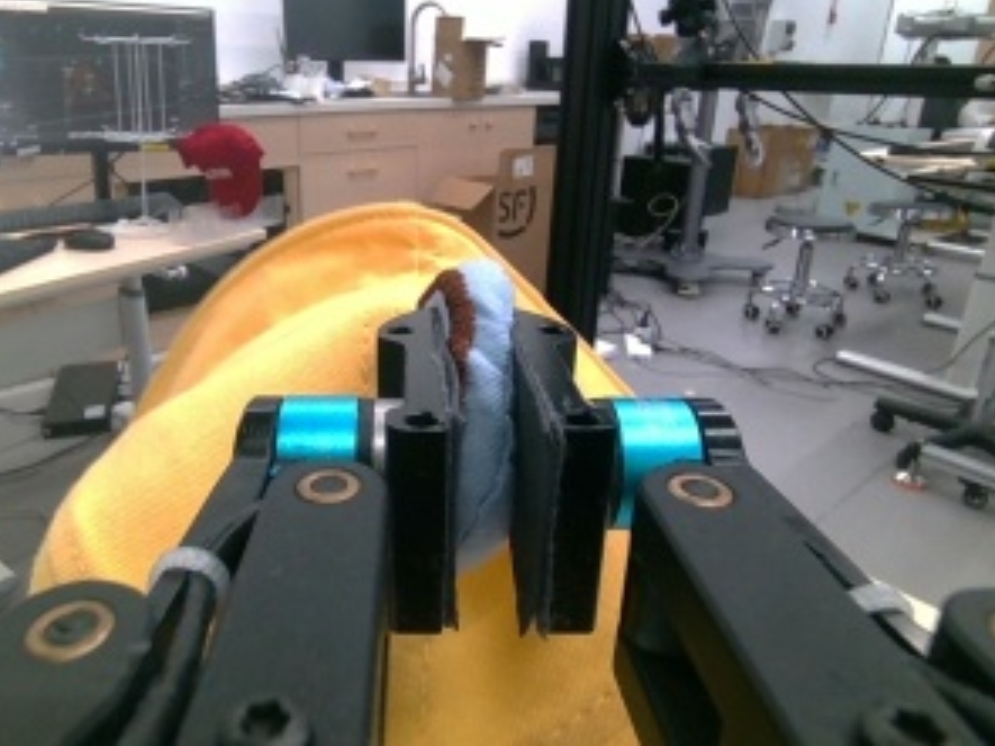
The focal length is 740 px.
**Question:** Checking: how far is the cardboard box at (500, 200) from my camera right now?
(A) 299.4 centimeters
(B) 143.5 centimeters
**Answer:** A

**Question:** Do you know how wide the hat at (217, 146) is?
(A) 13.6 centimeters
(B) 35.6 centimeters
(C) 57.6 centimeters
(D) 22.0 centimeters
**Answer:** A

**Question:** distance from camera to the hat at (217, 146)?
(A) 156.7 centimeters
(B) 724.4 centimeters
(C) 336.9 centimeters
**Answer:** A

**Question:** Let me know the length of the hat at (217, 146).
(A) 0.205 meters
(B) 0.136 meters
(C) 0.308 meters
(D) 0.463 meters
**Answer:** A

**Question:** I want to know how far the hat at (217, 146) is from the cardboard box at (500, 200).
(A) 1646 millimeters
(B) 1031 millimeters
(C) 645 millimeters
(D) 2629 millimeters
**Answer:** A

